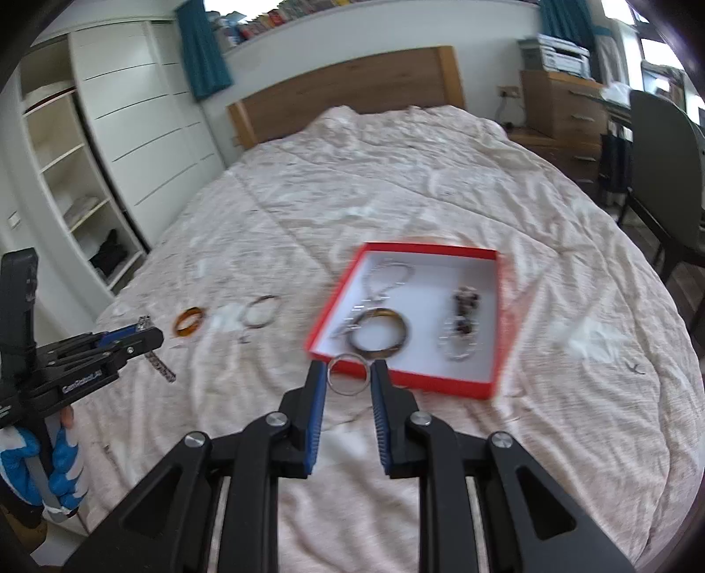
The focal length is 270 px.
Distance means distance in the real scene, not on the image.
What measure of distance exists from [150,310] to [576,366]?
807mm

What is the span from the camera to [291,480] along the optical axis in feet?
0.726

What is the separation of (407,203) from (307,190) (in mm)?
353

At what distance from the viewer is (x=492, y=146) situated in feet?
2.271

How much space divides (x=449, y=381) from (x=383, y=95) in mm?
1735

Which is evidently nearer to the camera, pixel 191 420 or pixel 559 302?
pixel 559 302

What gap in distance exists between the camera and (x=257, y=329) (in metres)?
0.395

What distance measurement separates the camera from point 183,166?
1388mm

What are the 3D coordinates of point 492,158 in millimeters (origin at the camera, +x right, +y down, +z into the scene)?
(437, -423, 660)

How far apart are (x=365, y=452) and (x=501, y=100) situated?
2015mm

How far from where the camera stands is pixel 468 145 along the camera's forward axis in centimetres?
79.8

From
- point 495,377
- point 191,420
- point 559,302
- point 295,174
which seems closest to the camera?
point 495,377

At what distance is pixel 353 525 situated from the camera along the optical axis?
17.4 centimetres

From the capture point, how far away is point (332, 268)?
1.452 ft

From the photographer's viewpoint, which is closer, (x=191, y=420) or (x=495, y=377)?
(x=495, y=377)

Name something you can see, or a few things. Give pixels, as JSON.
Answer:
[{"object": "thin silver ring-shaped bangle", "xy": [347, 374]}]

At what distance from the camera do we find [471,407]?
23.5 cm

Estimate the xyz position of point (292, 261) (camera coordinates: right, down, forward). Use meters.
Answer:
(-0.104, -0.066, 0.494)
